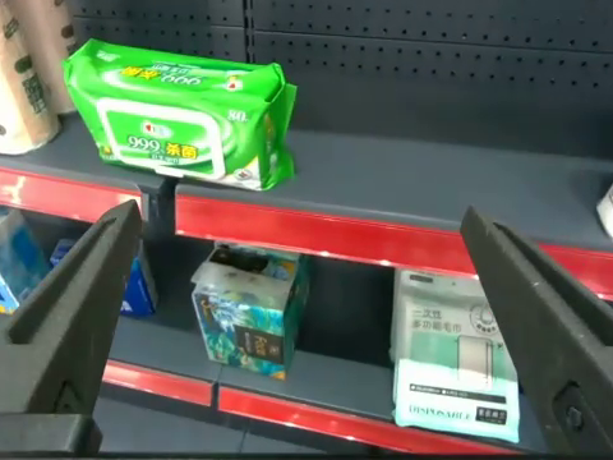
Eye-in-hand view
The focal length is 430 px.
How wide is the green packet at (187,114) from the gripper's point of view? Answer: 0.107 meters.
